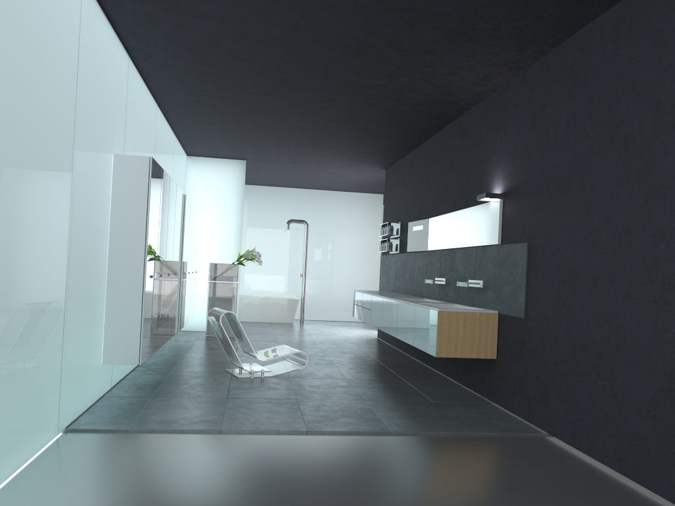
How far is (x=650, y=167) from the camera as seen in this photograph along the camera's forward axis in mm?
4330

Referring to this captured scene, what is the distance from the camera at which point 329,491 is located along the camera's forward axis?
3.91 metres

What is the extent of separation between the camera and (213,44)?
618cm

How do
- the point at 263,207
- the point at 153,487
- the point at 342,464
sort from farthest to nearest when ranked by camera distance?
the point at 263,207, the point at 342,464, the point at 153,487

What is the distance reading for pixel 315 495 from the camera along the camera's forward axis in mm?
3833

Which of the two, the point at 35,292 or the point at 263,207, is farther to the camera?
the point at 263,207

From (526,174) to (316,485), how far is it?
13.3 ft

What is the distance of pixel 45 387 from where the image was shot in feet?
14.5

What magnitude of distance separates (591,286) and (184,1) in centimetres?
435

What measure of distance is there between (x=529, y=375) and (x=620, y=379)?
4.92 ft

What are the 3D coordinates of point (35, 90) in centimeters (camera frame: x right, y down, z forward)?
(-204, -118, 394)

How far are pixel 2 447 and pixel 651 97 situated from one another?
201 inches

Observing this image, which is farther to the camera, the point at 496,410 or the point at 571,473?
the point at 496,410

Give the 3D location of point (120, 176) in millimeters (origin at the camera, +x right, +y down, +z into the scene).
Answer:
(-2284, -944, 6164)

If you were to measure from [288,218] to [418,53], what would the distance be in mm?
10834

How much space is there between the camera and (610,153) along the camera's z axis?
190 inches

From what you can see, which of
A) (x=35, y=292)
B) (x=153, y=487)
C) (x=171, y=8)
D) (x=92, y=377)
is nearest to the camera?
(x=153, y=487)

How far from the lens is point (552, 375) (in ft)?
18.3

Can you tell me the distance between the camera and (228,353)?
26.0 ft

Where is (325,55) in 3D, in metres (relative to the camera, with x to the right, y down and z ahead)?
(-0.13, -2.28, 6.34)

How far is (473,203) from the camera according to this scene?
779cm

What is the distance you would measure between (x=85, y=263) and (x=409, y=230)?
248 inches
